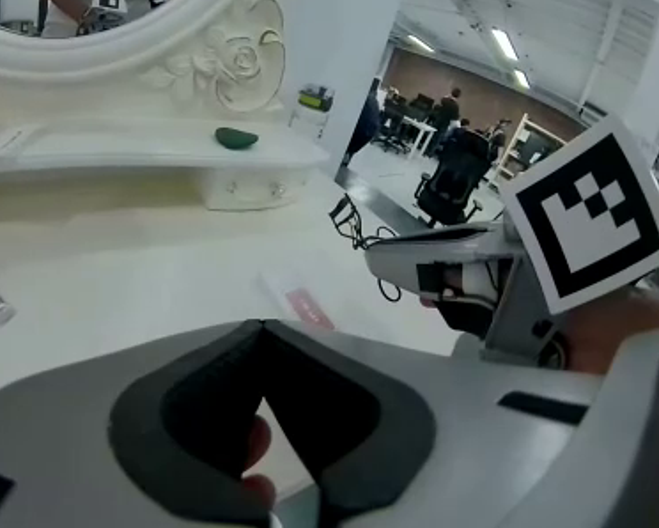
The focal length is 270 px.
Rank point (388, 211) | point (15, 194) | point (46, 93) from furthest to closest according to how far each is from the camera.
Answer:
point (388, 211), point (15, 194), point (46, 93)

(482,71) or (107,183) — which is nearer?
(107,183)

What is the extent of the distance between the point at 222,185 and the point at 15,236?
0.815ft

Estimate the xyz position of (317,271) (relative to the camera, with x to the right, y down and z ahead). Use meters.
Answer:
(-0.013, 0.010, 0.329)

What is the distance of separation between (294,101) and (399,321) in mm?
385

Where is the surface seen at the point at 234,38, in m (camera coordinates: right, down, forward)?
(-0.109, -0.288, 0.249)

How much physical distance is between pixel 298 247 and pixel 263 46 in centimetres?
29.1

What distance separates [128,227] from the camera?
244 mm

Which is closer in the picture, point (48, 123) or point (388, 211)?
point (48, 123)

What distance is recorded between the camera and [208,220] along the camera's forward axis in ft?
1.013

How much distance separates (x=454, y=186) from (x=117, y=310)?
2871 millimetres

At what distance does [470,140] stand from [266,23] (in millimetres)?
2722

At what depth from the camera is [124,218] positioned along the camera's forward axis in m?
0.249

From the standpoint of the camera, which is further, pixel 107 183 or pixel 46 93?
pixel 107 183

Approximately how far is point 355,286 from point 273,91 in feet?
1.027

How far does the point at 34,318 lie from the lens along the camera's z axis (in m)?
0.139

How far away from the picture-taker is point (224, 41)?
0.809 ft

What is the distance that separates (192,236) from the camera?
0.920ft

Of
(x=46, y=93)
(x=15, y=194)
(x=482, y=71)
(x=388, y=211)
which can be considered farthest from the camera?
(x=482, y=71)

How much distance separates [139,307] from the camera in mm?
198

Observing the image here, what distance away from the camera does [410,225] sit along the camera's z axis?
261.1cm

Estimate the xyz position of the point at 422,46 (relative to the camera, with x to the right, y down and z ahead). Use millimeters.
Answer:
(1899, -3654, 3818)

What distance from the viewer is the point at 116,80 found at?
196 mm
